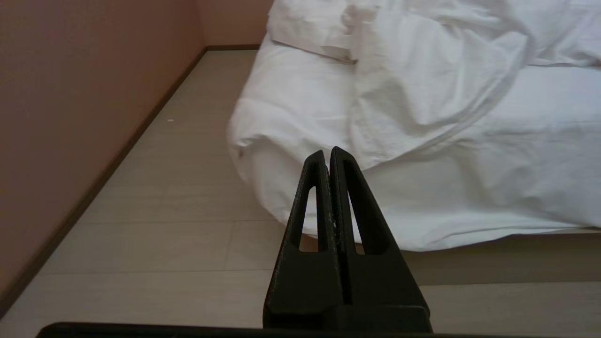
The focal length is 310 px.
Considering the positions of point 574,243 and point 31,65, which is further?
point 31,65

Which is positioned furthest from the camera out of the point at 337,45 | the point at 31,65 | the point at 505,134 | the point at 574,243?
the point at 31,65

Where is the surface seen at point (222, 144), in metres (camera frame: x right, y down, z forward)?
(-0.357, -0.131, 1.398)

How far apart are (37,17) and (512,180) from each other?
1.330 meters

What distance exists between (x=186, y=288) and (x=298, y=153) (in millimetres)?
592

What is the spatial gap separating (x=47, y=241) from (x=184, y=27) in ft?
5.432

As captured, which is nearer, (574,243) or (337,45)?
(337,45)

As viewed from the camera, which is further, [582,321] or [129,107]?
[129,107]

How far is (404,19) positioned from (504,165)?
0.291 m

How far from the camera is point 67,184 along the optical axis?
1.024 meters

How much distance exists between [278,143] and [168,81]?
1592 millimetres

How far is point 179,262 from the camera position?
90.9 centimetres

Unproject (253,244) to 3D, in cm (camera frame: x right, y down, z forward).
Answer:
(-14.8, 22.2, 94.9)

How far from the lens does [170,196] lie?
1.133 m

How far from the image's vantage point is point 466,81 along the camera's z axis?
0.449 m

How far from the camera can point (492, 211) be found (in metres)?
0.564

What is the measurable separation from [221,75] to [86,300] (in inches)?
61.79

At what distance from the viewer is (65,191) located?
1.014 meters

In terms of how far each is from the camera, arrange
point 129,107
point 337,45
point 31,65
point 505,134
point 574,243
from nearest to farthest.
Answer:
point 505,134 < point 337,45 < point 574,243 < point 31,65 < point 129,107

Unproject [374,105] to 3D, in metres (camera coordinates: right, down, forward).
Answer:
(0.111, -0.102, 0.467)

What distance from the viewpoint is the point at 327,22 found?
61.7cm

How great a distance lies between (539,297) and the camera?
2.553 ft

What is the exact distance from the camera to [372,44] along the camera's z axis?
0.441 metres
